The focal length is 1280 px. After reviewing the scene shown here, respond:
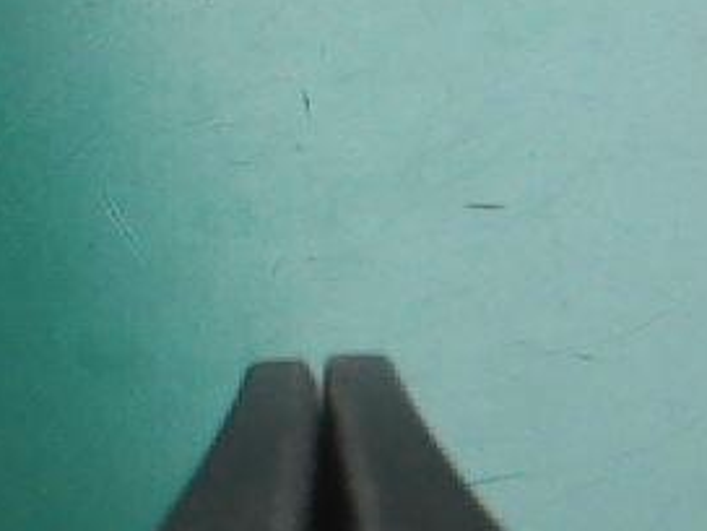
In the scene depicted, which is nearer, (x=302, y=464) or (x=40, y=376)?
(x=302, y=464)

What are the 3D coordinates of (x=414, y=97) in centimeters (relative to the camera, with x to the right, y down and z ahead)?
(1.5, -4.2, 31.6)

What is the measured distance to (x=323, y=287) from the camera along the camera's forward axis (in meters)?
0.299

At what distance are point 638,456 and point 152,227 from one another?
4.74 inches

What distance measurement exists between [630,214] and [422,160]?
5.0 cm

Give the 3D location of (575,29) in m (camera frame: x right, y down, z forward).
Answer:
(0.056, -0.060, 0.323)

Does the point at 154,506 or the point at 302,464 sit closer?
the point at 302,464

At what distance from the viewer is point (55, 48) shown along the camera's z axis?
322mm

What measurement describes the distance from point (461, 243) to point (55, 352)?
0.096 m

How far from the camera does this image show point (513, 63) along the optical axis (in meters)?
0.319

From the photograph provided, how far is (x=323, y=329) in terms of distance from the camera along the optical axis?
0.968ft

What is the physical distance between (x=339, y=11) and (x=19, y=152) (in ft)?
0.289

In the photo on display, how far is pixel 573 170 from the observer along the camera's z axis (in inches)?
12.15

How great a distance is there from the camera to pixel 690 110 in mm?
314

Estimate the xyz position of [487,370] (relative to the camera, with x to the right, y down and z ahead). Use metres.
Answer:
(0.030, 0.023, 0.291)

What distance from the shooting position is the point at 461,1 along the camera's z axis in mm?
326

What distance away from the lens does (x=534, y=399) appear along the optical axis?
0.289 meters

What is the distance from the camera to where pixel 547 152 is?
0.310m

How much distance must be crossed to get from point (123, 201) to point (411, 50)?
82 mm

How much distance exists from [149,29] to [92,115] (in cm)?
2.8
